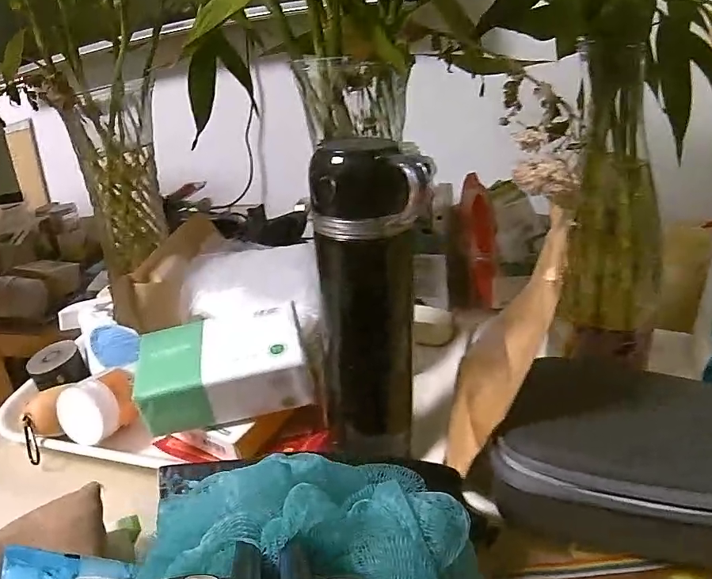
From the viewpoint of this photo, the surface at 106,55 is 20.4 in away.
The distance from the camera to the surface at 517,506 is 13.3 in.
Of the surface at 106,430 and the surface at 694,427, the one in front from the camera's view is the surface at 694,427.
